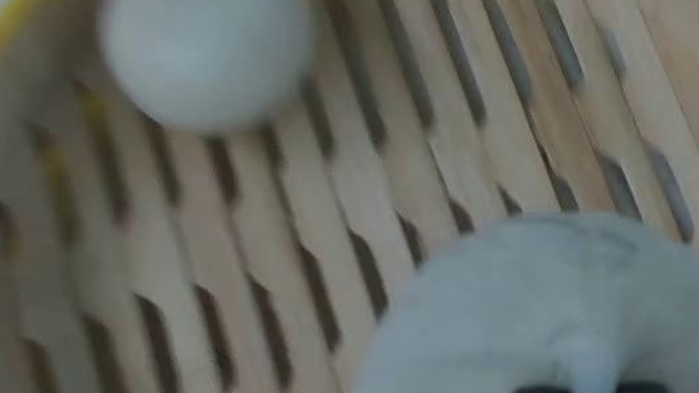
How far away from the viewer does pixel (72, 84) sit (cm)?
About 33.6 cm.
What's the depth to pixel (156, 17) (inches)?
Around 12.3 in.
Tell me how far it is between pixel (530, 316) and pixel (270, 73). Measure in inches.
Looks like 8.0 in.
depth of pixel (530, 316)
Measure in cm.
It's 11.8 cm away.
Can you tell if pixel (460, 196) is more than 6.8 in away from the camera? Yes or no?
Yes.
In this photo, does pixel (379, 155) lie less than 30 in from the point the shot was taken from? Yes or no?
Yes.
